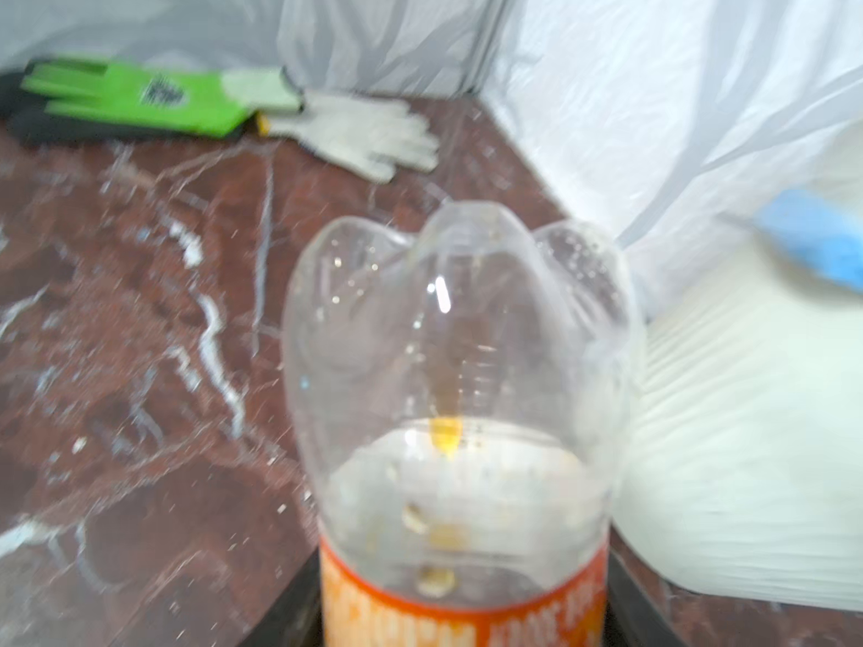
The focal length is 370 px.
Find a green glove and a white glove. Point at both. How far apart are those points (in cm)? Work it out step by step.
Green glove: at (106, 91), depth: about 34.2 cm
White glove: at (367, 134), depth: about 46.6 cm
Offset across the image: about 21.1 cm
Depth offset = 46.6 - 34.2 = 12.4 cm
Straight-line distance = sqrt(offset across the image^2 + depth offset^2) = sqrt(21.1^2 + 12.4^2) = 24.5 cm
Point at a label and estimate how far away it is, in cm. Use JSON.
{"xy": [370, 618], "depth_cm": 4.5}
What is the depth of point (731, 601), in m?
0.334
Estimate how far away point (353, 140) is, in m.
0.451
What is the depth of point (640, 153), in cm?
49.4
